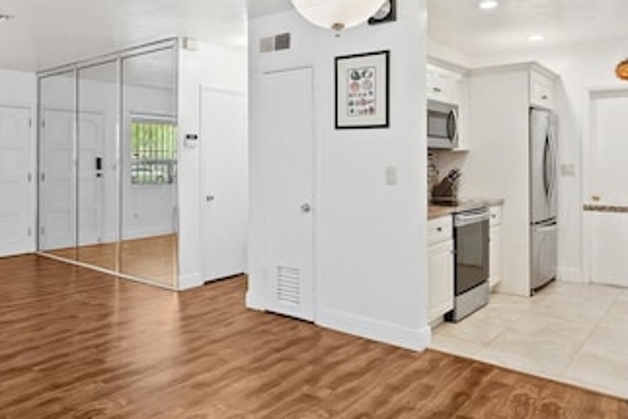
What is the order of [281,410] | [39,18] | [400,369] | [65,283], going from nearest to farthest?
1. [281,410]
2. [400,369]
3. [39,18]
4. [65,283]

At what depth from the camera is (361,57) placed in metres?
4.01

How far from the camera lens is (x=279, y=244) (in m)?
4.61

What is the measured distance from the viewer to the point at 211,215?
5660mm

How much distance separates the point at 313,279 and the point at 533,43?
3.66 m

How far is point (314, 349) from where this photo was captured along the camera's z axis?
3.87m

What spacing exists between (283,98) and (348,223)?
1202 mm

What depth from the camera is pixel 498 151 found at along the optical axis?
5.46 meters

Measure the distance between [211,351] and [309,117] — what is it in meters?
1.96

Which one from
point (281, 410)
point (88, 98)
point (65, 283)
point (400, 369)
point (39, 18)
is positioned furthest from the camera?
point (88, 98)

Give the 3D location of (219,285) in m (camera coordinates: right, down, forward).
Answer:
(-1.02, 0.78, 5.62)

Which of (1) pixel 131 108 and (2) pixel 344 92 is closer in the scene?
(2) pixel 344 92

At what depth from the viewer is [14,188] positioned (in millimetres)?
6946

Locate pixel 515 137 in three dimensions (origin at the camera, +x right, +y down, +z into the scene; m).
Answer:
(1.92, -0.73, 5.35)

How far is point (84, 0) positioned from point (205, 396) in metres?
3.05

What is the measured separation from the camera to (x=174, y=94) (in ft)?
17.1

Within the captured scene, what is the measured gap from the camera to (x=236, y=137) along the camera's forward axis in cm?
583

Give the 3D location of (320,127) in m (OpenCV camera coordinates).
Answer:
(0.04, -0.68, 4.28)

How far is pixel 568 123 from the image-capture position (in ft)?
19.8

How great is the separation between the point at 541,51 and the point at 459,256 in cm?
296

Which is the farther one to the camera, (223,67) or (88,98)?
(88,98)

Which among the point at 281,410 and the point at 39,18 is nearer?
the point at 281,410

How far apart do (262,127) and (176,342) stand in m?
1.93
